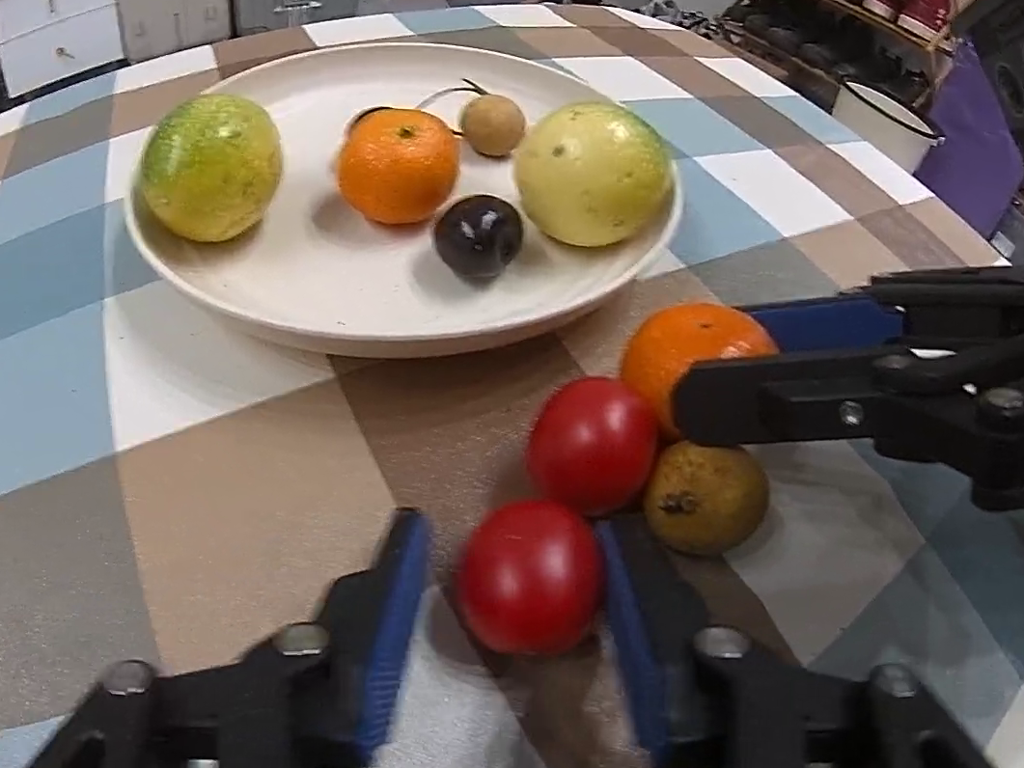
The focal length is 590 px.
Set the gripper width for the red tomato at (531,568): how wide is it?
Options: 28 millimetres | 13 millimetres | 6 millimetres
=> 28 millimetres
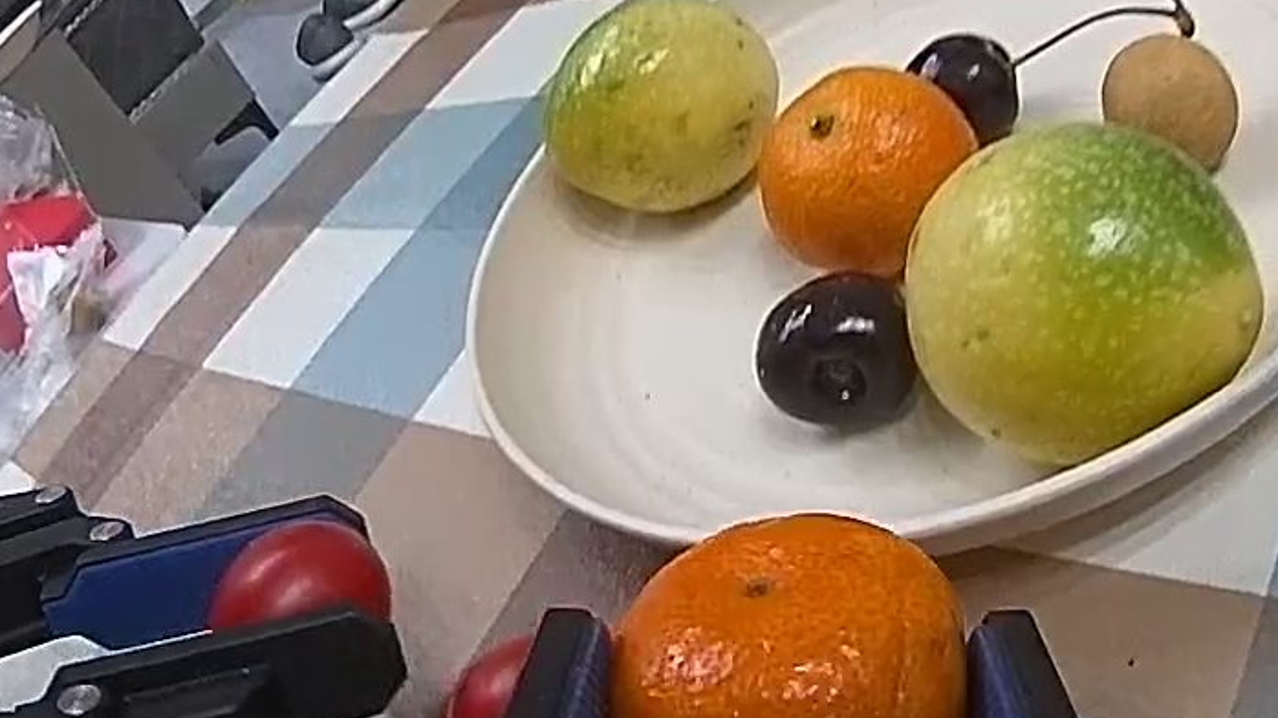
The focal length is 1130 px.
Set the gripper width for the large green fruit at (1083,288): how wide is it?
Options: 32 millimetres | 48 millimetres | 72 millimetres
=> 48 millimetres
